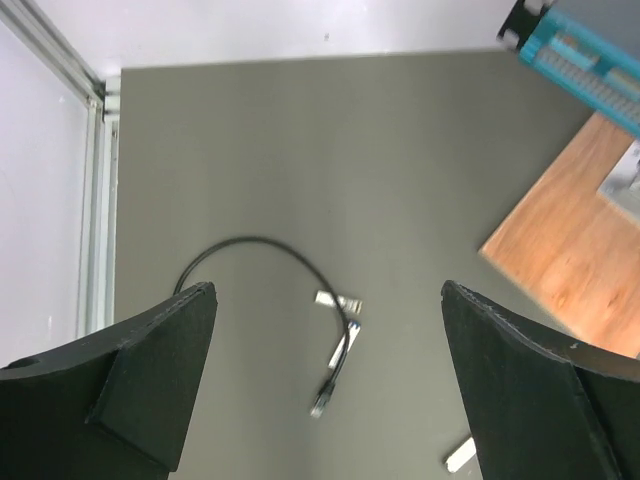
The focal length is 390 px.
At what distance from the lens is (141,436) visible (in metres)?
0.092

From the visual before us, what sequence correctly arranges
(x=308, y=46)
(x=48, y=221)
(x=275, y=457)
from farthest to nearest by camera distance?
1. (x=308, y=46)
2. (x=48, y=221)
3. (x=275, y=457)

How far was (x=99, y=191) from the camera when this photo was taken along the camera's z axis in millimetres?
544

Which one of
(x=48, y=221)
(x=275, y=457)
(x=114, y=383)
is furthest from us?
(x=48, y=221)

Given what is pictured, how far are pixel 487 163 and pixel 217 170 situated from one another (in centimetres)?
36.5

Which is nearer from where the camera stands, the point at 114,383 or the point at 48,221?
the point at 114,383

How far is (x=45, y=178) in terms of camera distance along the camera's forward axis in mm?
478

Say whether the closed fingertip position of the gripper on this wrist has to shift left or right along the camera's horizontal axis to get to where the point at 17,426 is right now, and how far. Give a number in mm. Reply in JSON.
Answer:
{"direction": "left", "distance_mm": 47}

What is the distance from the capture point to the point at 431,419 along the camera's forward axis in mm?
455

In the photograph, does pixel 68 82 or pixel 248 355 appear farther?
pixel 68 82

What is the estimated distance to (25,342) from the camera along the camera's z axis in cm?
42.8

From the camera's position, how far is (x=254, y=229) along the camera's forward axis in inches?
19.75

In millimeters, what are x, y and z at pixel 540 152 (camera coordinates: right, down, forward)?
(298, -122, 535)

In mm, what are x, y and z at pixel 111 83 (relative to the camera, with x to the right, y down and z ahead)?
(-314, -231, 568)

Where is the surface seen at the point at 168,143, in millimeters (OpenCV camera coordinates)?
(-212, -132, 527)

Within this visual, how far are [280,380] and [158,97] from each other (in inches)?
16.36

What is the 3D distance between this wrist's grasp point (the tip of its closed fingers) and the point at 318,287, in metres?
0.340

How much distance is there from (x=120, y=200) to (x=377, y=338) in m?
0.374

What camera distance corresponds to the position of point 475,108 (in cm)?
54.9

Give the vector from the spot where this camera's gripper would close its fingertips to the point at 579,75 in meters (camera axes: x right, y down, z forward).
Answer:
(0.165, -0.127, 0.102)

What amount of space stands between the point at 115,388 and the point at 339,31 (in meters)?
0.547

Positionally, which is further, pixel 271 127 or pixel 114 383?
pixel 271 127

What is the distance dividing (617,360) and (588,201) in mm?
523

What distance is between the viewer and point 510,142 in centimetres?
53.8

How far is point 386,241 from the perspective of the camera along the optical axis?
502 millimetres

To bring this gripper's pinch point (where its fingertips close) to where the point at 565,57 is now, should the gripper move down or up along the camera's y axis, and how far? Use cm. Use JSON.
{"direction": "up", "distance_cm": 13.7}

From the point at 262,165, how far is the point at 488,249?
313mm
